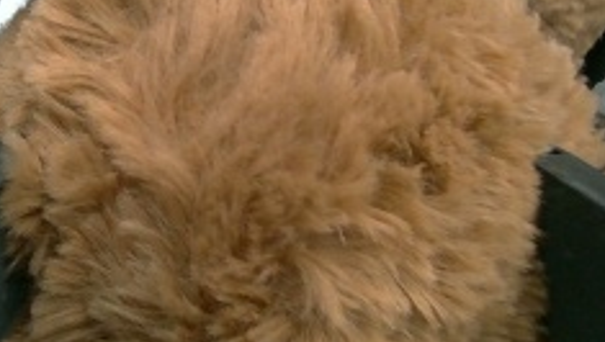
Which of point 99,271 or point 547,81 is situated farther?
point 547,81

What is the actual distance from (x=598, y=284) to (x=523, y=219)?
1.2cm

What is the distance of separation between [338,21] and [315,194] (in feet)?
0.08

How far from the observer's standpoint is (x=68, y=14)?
7.5cm

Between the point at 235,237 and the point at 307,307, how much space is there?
12mm

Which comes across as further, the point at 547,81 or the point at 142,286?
the point at 547,81

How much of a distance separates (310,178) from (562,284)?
1.56 inches

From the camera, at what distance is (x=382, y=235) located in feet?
0.24

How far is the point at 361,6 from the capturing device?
0.08 m

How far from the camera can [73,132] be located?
0.234 feet

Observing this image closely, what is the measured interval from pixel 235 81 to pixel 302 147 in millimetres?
12

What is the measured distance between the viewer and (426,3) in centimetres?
8.3

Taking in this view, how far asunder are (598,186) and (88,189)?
0.223 ft

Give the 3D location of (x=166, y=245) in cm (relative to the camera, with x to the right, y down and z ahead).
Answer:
(-1.7, 0.9, 7.0)

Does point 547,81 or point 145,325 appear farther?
point 547,81

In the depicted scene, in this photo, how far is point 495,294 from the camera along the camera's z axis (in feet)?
0.28

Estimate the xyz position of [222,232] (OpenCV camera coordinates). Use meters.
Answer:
(-0.010, 0.008, 0.070)

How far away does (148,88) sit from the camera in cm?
7.2

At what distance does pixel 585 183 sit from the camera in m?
0.08

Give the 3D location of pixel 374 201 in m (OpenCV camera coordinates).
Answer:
(0.009, 0.004, 0.075)

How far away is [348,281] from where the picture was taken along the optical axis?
7.2 cm
